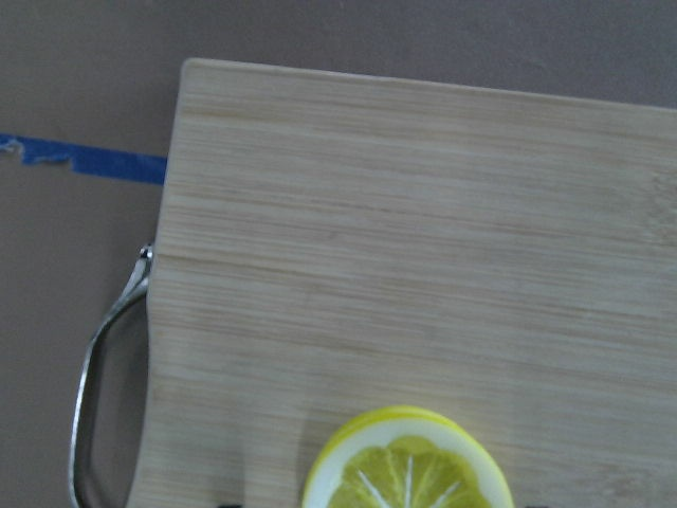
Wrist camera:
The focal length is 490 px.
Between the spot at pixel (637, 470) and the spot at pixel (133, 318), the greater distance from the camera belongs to the spot at pixel (133, 318).
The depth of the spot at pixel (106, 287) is 7 inches.
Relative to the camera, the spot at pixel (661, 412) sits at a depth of 6 inches.
